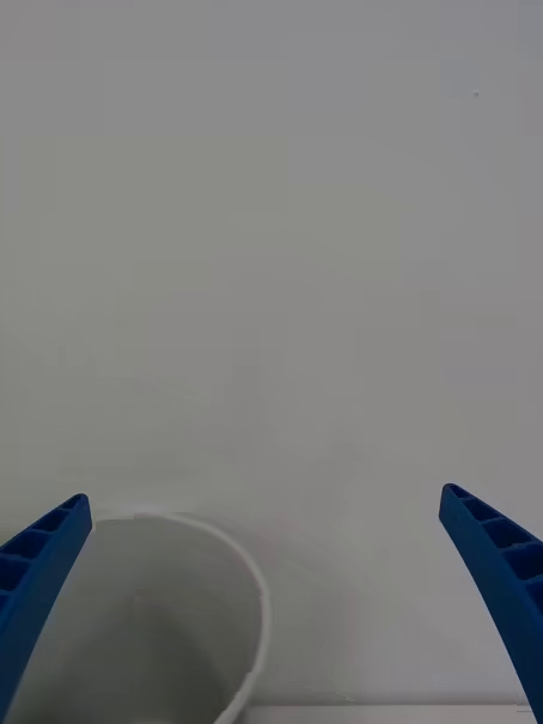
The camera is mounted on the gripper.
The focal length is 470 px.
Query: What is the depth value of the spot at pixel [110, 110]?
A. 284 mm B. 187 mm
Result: A.
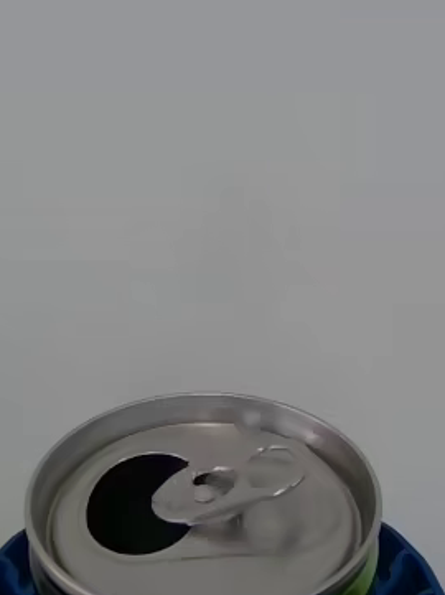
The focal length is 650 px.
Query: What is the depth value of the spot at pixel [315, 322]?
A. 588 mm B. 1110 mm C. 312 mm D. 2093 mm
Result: C.
